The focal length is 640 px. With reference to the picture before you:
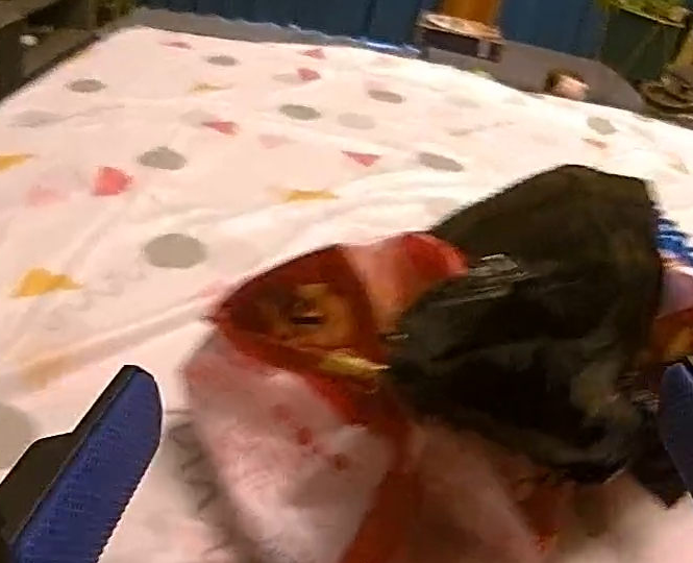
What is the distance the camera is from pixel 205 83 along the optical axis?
505mm

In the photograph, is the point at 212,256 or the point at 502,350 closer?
the point at 502,350

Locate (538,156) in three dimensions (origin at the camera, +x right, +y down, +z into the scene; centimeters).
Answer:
(15.3, -9.8, 48.5)

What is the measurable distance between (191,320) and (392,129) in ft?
0.89

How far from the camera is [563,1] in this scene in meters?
2.89

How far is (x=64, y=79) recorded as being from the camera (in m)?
0.47

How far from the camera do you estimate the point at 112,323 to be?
0.26 m

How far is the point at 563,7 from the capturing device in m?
2.91

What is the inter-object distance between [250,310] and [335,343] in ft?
0.09

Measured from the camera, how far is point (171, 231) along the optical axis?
0.32m

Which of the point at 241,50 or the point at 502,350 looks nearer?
the point at 502,350

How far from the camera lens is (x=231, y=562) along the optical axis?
0.18 m

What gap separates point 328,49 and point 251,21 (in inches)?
106.49

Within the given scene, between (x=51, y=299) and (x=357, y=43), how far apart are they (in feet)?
9.78

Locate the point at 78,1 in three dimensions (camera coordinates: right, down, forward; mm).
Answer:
(-915, -889, 1829)

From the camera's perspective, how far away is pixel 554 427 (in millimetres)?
147

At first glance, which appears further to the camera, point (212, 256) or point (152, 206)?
point (152, 206)

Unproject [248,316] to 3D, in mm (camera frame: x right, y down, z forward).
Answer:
(-30, 11, 194)

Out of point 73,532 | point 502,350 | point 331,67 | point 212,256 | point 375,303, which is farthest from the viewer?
point 331,67

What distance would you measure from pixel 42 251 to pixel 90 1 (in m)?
1.95

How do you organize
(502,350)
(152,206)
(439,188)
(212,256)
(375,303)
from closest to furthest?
(502,350) → (375,303) → (212,256) → (152,206) → (439,188)

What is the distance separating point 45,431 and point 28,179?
0.19m

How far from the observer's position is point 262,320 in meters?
0.19
